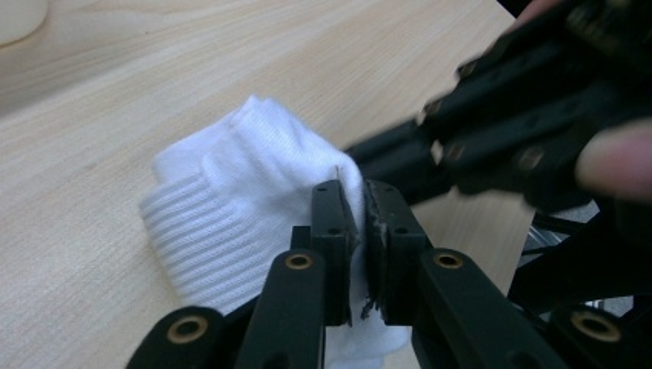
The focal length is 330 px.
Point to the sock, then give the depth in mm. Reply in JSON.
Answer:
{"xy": [231, 191], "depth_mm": 111}

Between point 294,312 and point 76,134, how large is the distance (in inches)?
5.13

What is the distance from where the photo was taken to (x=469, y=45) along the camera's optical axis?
301 millimetres

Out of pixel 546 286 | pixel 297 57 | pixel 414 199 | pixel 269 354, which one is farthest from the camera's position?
pixel 546 286

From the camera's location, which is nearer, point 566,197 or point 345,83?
point 566,197

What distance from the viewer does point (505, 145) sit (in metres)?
0.10

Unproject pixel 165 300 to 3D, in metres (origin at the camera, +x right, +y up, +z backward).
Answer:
(-0.059, -0.043, -0.122)

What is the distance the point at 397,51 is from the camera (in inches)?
9.85

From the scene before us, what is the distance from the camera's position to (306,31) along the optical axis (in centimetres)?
21.7

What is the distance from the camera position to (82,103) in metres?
0.14

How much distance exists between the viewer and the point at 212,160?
0.10 metres

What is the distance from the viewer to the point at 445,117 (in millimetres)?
120

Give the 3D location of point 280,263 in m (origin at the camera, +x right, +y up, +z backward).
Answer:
(-0.009, -0.016, -0.068)

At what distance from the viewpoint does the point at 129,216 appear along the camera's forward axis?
0.425 feet

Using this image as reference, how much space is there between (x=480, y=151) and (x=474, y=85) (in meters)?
0.03

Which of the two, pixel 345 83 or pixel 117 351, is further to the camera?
pixel 345 83

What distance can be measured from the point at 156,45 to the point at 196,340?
161 millimetres

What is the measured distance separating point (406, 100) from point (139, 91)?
0.16 m
